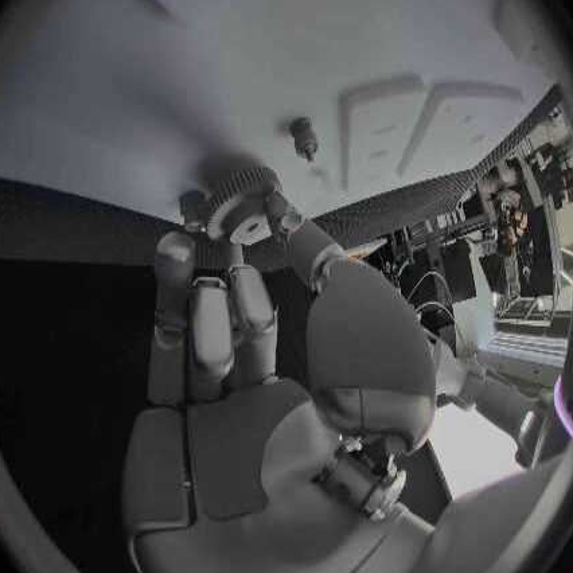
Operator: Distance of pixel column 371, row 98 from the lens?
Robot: 7.1 cm
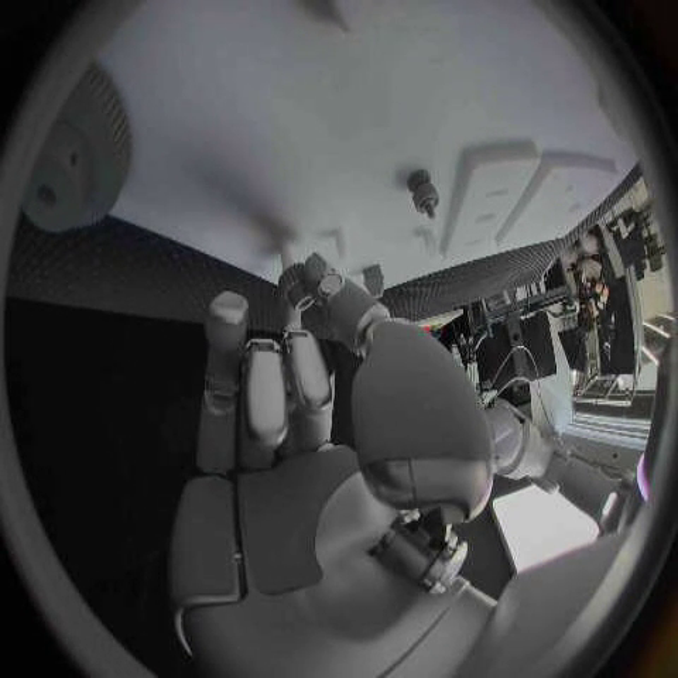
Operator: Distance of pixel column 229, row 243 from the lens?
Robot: 10.3 cm
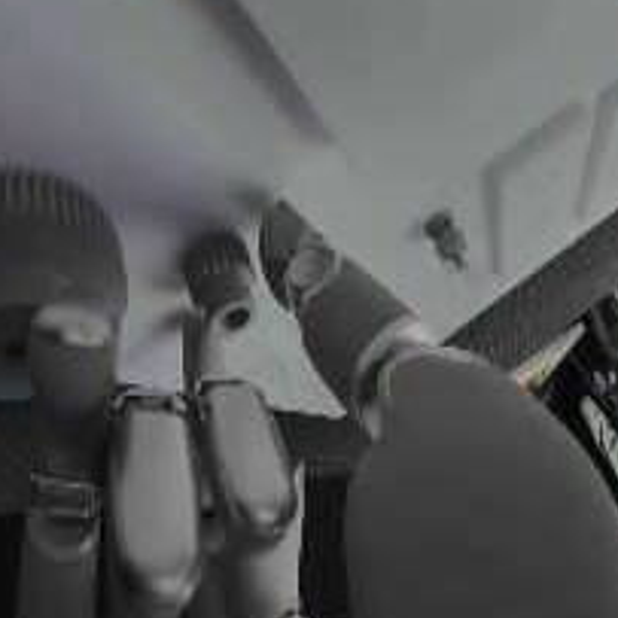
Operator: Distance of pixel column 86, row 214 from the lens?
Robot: 8.7 cm
